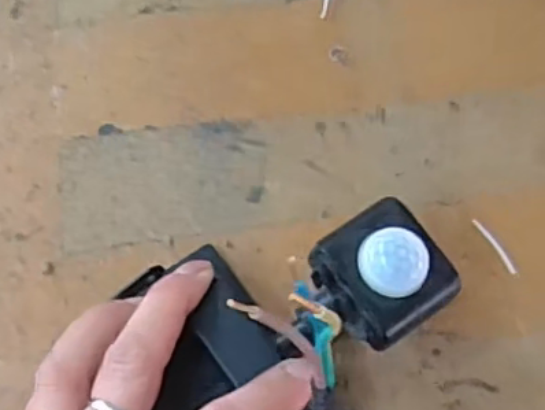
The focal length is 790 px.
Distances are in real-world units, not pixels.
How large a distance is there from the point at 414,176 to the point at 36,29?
0.598 feet

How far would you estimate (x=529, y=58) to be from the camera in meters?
0.36

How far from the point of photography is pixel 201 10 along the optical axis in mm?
366

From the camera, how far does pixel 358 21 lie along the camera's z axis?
36.9cm

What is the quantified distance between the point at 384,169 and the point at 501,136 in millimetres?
52

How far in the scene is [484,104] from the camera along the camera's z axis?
35.0 cm

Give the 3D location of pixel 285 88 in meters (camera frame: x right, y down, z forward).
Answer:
(0.005, -0.051, 0.352)

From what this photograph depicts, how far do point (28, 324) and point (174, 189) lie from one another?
80mm

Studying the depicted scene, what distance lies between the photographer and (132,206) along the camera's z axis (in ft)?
1.07

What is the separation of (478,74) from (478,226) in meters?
0.07

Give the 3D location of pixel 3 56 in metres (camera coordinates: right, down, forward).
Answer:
(-0.121, -0.066, 0.354)

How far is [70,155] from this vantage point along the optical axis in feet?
1.11

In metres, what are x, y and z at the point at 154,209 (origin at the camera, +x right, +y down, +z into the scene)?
(-0.049, 0.002, 0.325)

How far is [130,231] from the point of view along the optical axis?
0.32 meters

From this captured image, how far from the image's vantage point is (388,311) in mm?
259

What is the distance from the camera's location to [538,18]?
0.37 metres

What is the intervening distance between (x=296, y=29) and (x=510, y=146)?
108 millimetres

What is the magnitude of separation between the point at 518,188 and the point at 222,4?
0.15m
